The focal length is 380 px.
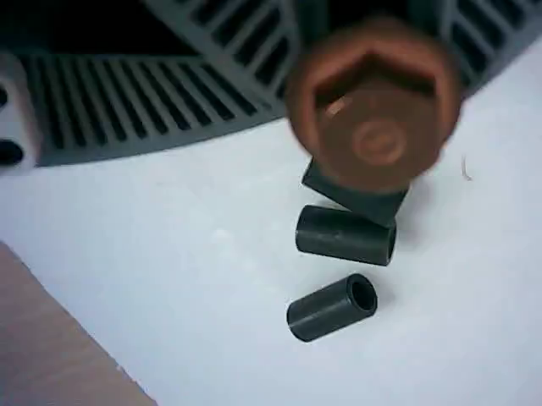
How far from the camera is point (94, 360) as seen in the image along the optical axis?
206 mm

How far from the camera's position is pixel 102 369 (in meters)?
0.204

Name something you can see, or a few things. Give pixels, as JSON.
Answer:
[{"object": "sleeve", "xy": [355, 200]}]
